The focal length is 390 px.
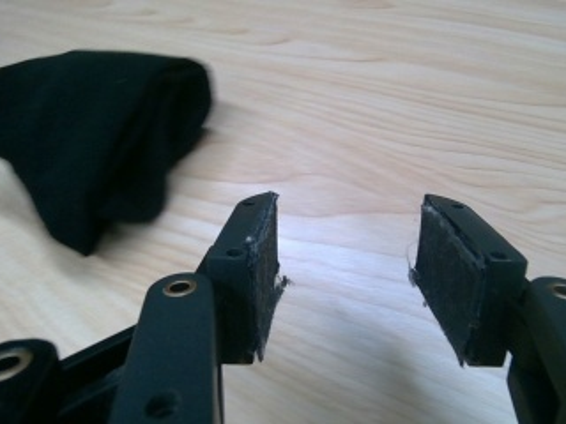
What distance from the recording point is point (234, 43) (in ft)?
0.838

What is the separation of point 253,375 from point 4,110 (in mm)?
155

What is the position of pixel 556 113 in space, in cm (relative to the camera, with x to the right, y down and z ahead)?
(13.3, -4.8, 17.4)

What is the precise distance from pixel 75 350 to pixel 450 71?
0.716 feet

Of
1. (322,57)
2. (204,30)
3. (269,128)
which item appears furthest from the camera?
(204,30)

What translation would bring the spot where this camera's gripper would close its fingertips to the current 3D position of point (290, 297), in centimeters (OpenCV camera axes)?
(-1.6, 2.5, 3.0)

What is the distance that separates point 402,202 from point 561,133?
86 mm

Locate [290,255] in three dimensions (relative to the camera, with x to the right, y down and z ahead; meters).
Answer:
(0.004, 0.017, 0.152)

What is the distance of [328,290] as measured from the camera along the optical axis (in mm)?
140

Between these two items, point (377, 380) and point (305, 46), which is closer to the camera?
point (377, 380)

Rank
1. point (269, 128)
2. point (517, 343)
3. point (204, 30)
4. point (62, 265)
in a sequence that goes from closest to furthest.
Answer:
point (517, 343) → point (62, 265) → point (269, 128) → point (204, 30)

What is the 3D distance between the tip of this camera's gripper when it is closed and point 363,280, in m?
0.036

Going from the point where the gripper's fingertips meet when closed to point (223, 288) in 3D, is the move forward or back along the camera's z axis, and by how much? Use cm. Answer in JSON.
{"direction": "back", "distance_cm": 3.5}

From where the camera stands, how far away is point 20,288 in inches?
6.45

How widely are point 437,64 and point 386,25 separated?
54mm

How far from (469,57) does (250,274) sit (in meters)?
0.203

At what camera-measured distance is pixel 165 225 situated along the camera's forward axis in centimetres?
17.1

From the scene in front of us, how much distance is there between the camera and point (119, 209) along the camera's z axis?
16.9 cm

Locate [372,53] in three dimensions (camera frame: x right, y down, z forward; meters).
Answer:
(0.054, -0.095, 0.226)

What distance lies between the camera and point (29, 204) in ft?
0.633

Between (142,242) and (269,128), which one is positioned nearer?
(142,242)

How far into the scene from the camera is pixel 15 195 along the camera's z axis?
0.651ft

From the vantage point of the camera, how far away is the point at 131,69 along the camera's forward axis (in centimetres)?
16.8

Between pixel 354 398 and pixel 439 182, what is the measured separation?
0.095m

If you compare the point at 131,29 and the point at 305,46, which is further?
the point at 131,29

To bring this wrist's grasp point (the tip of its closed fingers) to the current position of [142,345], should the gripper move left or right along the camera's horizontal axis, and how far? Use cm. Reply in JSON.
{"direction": "left", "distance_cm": 4.0}

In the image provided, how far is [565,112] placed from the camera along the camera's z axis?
6.84 inches
